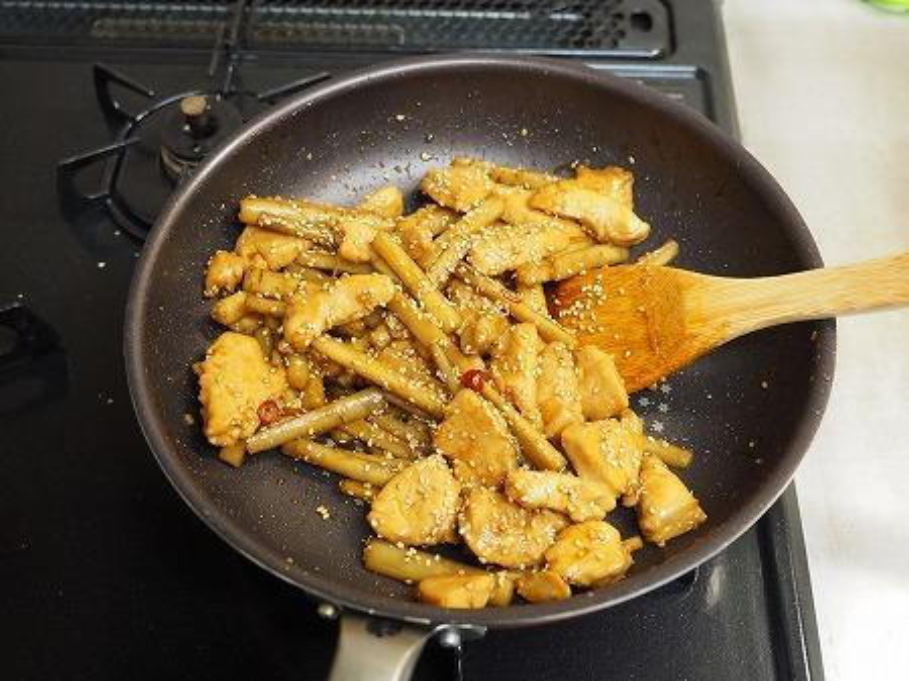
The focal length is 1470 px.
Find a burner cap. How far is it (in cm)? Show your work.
Location: (194, 132)
Edges: (162, 166), (225, 102)
Size in pixels = sqrt((225 - 162)^2 + (166 - 102)^2) = 90 px
Real size ≈ 3.9 cm
Distance from the camera = focal length * real size / size in pixels = 1470 * 3.9 / 90 = 63.7 cm
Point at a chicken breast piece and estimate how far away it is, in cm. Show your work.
Location: (592, 211)
Edges: (540, 188), (649, 233)
Size in pixels = sqrt((649 - 540)^2 + (233 - 188)^2) = 118 px
Real size ≈ 4.9 cm
Distance from the camera = focal length * real size / size in pixels = 1470 * 4.9 / 118 = 61.0 cm
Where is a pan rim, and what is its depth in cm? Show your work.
Location: (396, 605)
Edges: (130, 362), (833, 356)
Size in pixels = sqrt((833 - 130)^2 + (362 - 356)^2) = 703 px
Real size ≈ 23.7 cm
Distance from the camera = focal length * real size / size in pixels = 1470 * 23.7 / 703 = 49.6 cm
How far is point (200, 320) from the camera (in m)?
0.591
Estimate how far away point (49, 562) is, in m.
0.560
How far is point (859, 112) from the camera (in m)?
0.731
